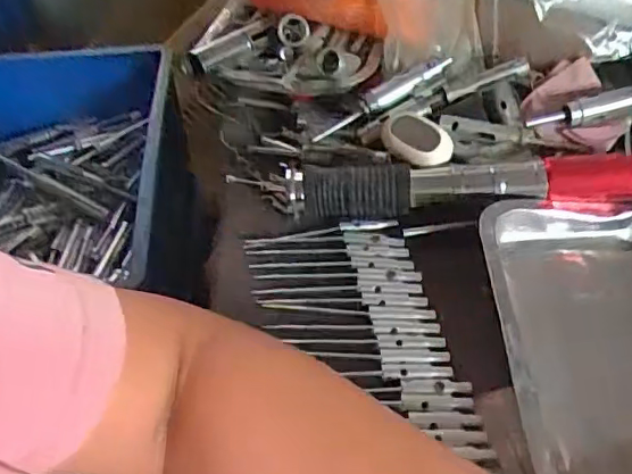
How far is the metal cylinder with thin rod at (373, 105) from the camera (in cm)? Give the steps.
Opposite edges: (310, 137), (453, 61)
Physical span ≈ 14.5 cm
Apparent span = sqrt((453 - 310)^2 + (137 - 61)^2) = 162 px
Focal length ≈ 640 px
Distance = focal length * physical span / apparent span = 640 * 14.5 / 162 = 57.3 cm
